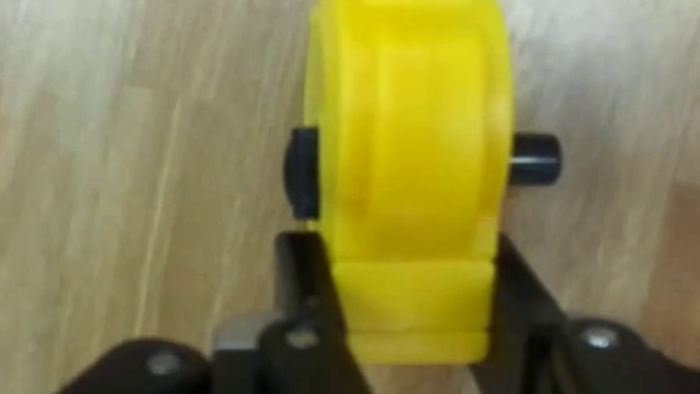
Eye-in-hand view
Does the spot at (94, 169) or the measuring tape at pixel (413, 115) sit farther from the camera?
The spot at (94, 169) is further away.
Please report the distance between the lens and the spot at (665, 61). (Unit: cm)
The depth is 18.8 cm.
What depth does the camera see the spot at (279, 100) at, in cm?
Looks like 19.4 cm.
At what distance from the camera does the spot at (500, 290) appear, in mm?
It's roughly 153 mm from the lens.
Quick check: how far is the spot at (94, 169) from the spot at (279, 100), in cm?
approx 4.2 cm
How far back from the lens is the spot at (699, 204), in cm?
Roughly 19.0 cm.
